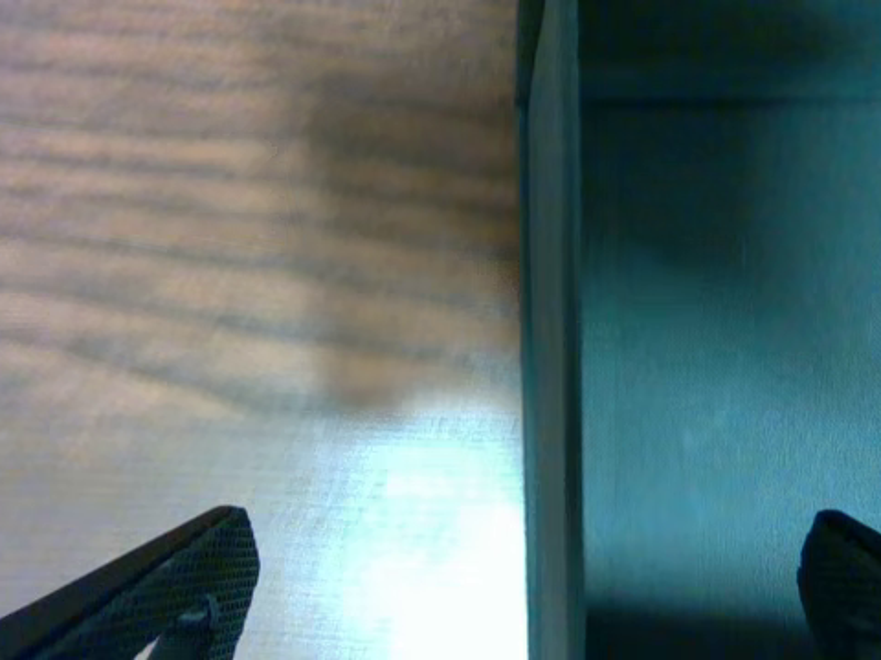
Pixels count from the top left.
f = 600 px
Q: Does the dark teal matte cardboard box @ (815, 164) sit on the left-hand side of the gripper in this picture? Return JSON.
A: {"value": false}
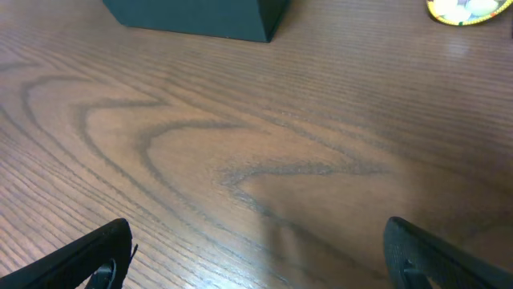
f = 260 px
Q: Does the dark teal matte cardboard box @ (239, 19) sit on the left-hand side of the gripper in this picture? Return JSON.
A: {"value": true}
